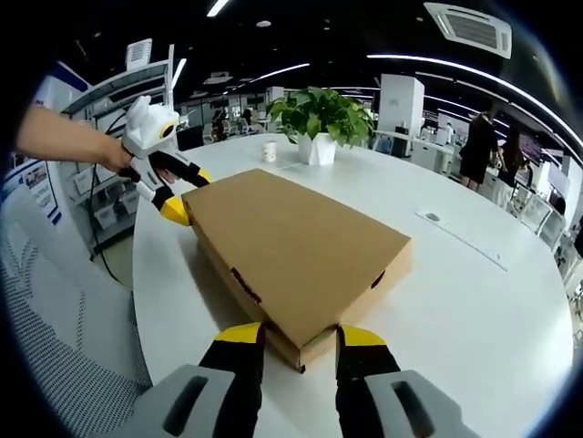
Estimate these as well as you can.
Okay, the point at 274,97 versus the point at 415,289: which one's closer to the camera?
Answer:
The point at 415,289
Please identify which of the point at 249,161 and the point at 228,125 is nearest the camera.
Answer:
The point at 249,161
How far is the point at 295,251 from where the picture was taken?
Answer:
151 mm
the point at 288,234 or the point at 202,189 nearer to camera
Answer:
The point at 288,234
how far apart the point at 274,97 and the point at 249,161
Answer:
6612 mm
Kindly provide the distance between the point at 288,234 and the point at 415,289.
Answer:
203 mm
